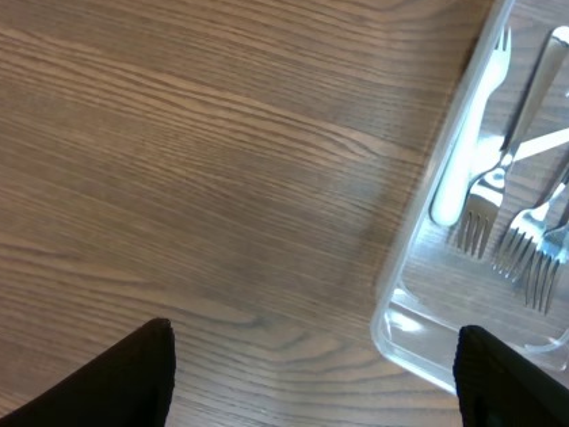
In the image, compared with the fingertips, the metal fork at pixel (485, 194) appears higher.
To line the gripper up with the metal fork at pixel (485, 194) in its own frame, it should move 13.1cm to the right and 8.5cm down.
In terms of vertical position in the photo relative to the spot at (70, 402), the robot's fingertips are further up.
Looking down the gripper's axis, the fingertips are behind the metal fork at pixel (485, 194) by 23.2cm.
